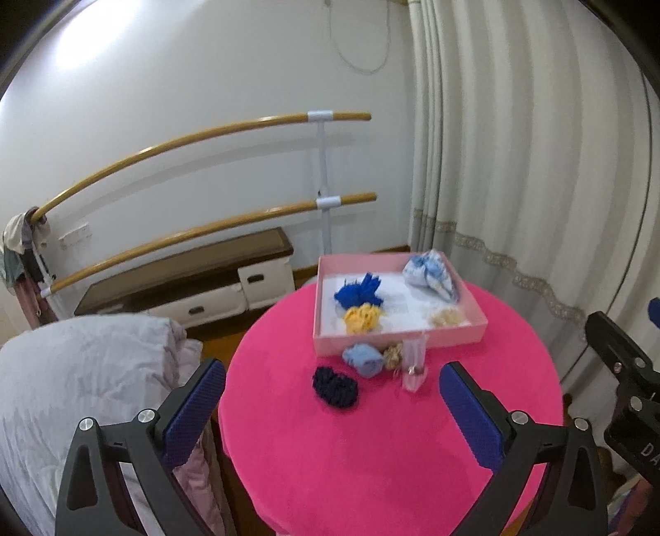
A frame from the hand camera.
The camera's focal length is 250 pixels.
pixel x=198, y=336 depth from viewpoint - 171.2cm
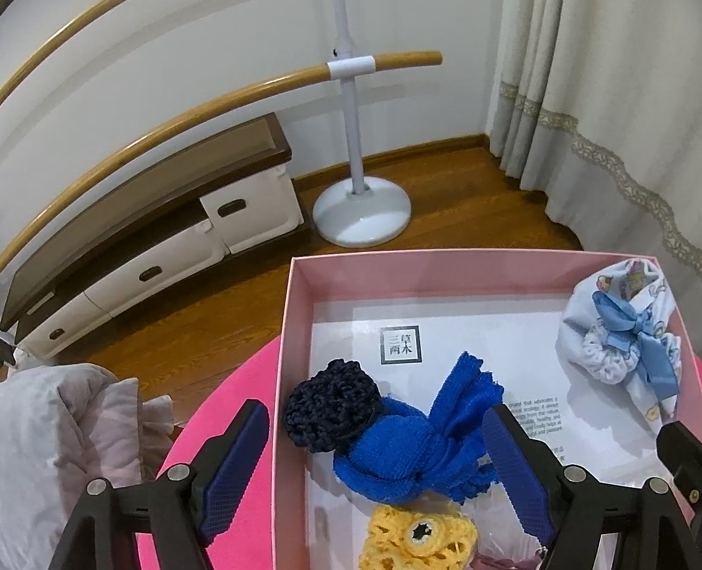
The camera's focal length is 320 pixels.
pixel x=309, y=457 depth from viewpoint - 22.4cm
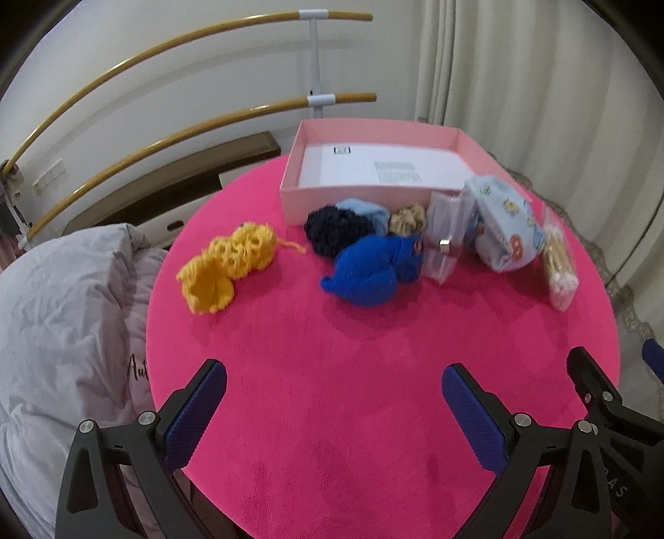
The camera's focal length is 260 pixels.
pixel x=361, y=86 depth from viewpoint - 131.9cm
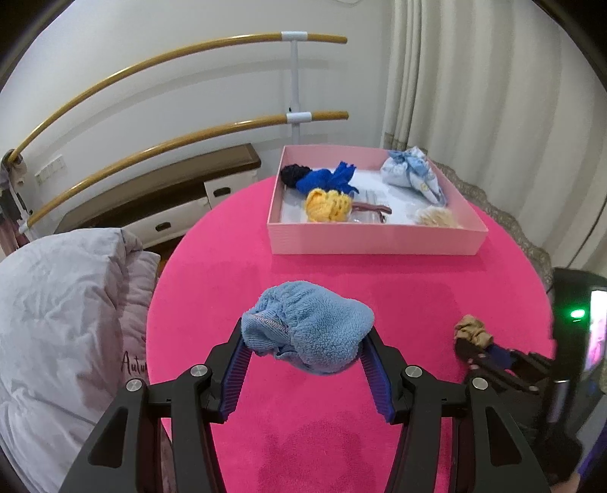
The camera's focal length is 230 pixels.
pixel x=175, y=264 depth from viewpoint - 35.3cm
